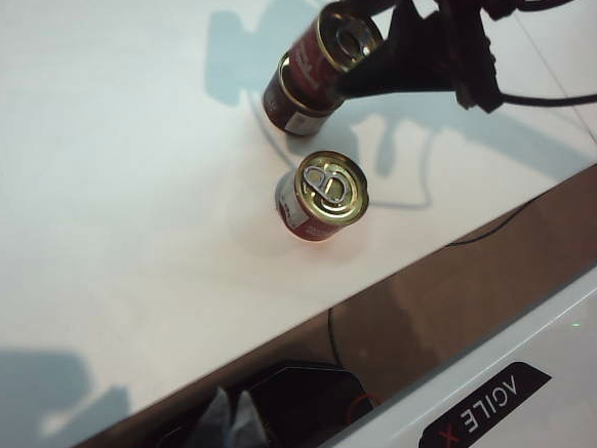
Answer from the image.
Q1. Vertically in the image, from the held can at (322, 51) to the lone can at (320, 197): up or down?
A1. down

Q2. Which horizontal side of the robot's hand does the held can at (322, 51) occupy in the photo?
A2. right

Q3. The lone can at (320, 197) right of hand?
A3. yes

